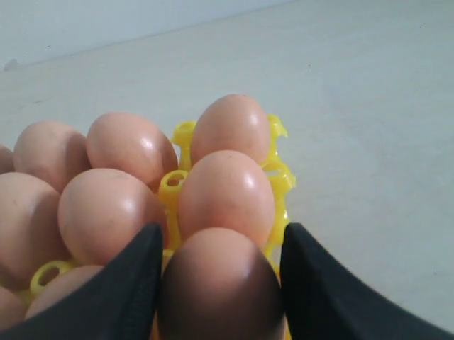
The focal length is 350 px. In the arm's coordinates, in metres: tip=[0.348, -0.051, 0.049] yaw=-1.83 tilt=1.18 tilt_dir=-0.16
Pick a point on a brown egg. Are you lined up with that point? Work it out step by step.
Brown egg: at (220, 293)
Where the gripper would land, going straight down: (224, 248)
Offset right in the picture: about 0.004 m
Offset up in the picture: about -0.026 m
Picture right, in the arm's axes = (cos(yaw), sin(yaw)) = (cos(-1.83), sin(-1.83)) = (-0.256, -0.967)
Picture up, in the arm's axes = (-sin(yaw), cos(yaw)) = (0.967, -0.256)
Move = offset right * picture right + offset up * picture up = 0.004 * (-0.256, -0.967) + (-0.026) * (0.967, -0.256) = (-0.026, 0.003) m
Goal = tip + move = (0.348, -0.051) + (-0.026, 0.003) = (0.322, -0.048) m
Distance to move = sqrt((-0.026)^2 + 0.003^2) = 0.026 m
Lined up (within 0.02 m)? 0.026 >= 0.02, so no
